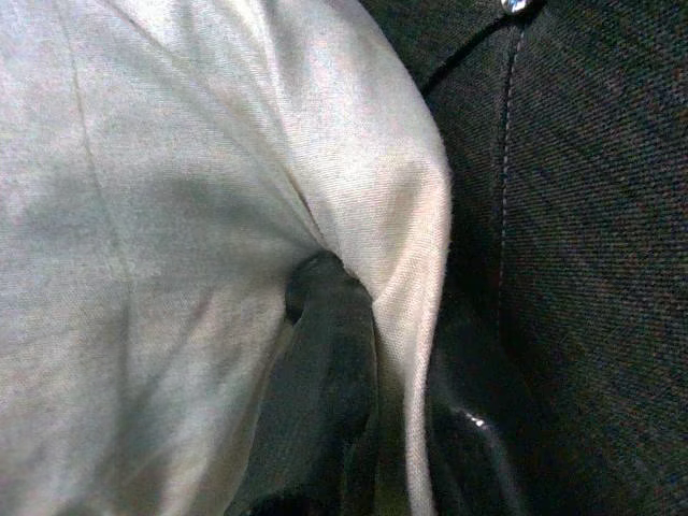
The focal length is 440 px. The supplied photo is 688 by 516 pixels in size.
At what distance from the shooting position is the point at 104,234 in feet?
0.243

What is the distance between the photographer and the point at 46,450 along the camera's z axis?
69 millimetres

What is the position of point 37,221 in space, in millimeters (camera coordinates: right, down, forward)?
(-50, -5, 71)

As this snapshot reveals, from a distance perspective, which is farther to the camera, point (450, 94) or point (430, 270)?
point (450, 94)

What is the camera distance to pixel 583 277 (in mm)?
76

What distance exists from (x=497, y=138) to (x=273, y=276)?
53 millimetres

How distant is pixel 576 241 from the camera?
76mm

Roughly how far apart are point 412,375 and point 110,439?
0.169 feet

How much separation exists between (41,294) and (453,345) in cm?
6.5

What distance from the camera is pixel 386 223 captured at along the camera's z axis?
76 millimetres

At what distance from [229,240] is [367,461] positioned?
47 millimetres

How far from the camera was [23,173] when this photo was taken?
7.2cm

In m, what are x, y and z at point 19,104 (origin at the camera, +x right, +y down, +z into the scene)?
(-0.056, -0.026, 0.075)

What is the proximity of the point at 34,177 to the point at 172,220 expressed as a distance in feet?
0.073

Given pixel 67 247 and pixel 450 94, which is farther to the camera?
pixel 450 94

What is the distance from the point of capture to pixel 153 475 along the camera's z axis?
0.076 m

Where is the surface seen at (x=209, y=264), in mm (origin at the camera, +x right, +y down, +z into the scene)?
(-26, 2, 82)

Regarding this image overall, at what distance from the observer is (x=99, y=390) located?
0.072 metres

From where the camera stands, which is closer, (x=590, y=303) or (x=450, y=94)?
(x=590, y=303)

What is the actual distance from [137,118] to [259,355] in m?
0.049

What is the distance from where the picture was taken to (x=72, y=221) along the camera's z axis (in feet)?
0.238
